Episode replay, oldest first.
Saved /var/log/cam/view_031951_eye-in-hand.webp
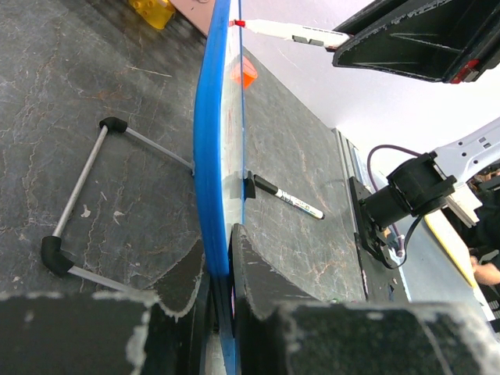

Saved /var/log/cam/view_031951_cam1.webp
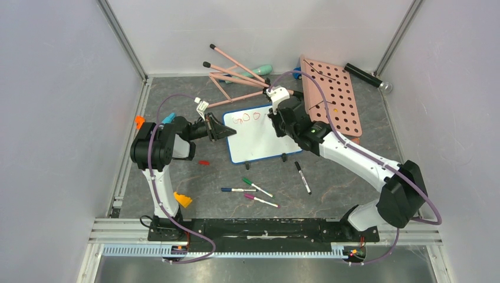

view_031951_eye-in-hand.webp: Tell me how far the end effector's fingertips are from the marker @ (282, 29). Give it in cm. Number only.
14
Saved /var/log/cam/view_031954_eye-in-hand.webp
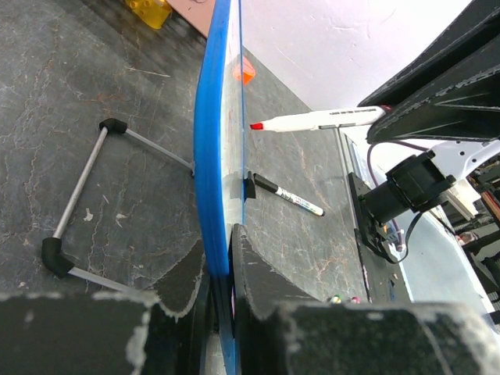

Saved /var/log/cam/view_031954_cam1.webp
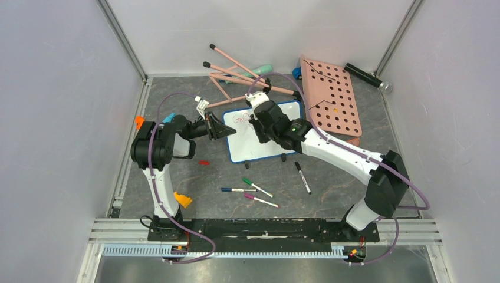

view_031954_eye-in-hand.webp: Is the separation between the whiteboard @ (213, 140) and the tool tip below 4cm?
no
